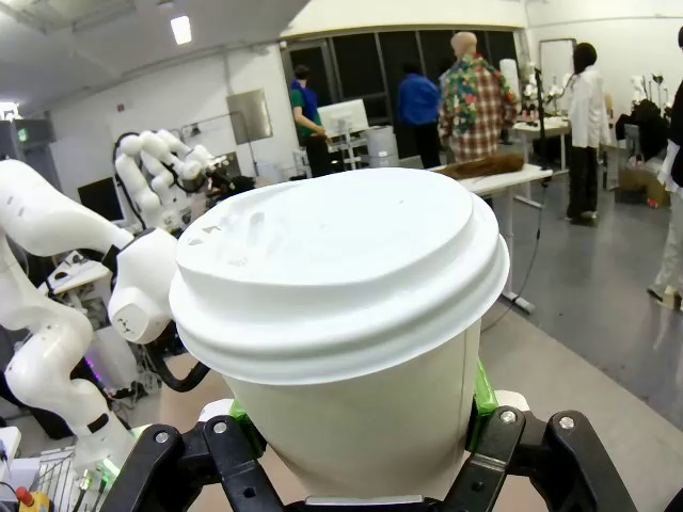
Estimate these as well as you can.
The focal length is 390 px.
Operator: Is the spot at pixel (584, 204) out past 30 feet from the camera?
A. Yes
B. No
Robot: B
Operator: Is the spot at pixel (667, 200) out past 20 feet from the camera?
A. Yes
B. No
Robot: B
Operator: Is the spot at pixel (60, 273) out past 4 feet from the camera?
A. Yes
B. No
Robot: A
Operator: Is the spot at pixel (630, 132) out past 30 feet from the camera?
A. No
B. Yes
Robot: A
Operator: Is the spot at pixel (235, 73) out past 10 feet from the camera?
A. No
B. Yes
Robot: B
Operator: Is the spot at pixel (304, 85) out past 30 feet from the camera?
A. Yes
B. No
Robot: B
